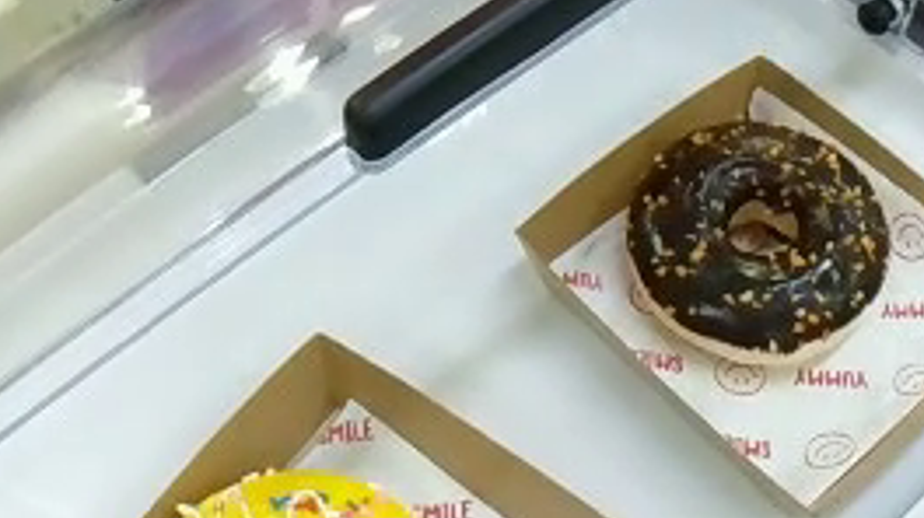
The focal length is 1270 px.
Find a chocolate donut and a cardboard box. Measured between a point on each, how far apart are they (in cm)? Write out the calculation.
Chocolate donut: pixel (757, 222), depth ≈ 43.9 cm
Cardboard box: pixel (327, 376), depth ≈ 41.3 cm
Gap across the image ≈ 15.6 cm
Depth gap = 43.9 - 41.3 = 2.6 cm
Distance = √(gap across the image² + depth gap²) = √(15.6² + 2.6²) = 15.8 cm
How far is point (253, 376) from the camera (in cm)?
43.7
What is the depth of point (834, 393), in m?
0.44
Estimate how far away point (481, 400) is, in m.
0.43
